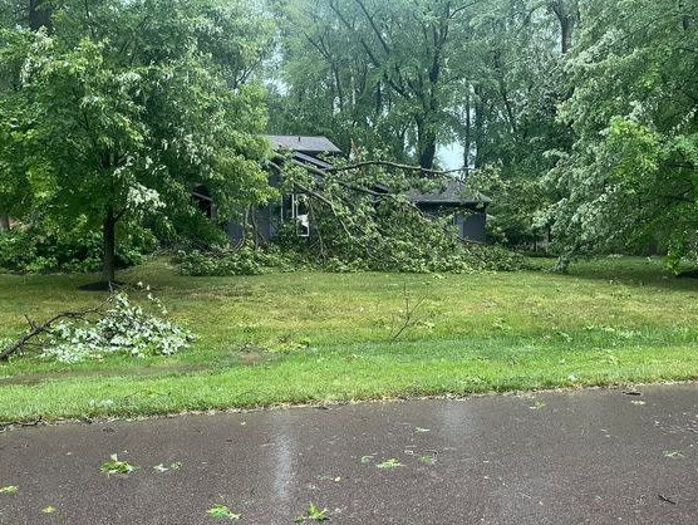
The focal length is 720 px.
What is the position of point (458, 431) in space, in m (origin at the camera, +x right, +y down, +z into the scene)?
(0.86, 1.32, 5.61)

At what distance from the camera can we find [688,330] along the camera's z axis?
10.7 metres

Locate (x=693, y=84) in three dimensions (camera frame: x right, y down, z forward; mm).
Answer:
(7964, -4104, 16745)

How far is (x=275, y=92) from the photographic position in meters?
53.9

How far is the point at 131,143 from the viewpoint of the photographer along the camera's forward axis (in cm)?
1349

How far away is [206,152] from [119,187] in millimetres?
1810

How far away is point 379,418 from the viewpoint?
19.8ft

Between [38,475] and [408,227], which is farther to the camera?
[408,227]

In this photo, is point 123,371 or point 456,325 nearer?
point 123,371

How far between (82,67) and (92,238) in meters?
9.36

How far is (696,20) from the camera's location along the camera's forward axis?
16416 mm

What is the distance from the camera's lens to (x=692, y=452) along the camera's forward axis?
498 cm

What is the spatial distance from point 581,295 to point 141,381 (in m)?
10.5

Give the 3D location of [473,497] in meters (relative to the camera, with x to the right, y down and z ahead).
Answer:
(0.73, 1.38, 4.20)

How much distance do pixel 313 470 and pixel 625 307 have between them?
10376 mm

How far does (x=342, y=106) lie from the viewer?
48778mm

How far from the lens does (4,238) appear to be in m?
21.4

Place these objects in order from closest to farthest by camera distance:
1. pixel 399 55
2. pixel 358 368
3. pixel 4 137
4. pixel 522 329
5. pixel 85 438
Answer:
pixel 85 438 < pixel 358 368 < pixel 522 329 < pixel 4 137 < pixel 399 55

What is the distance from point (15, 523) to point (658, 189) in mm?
16183

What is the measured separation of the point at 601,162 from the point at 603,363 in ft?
31.6

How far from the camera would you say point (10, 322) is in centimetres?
1240

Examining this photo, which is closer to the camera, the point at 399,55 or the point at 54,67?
the point at 54,67

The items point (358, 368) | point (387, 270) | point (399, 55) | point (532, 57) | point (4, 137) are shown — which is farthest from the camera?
point (399, 55)
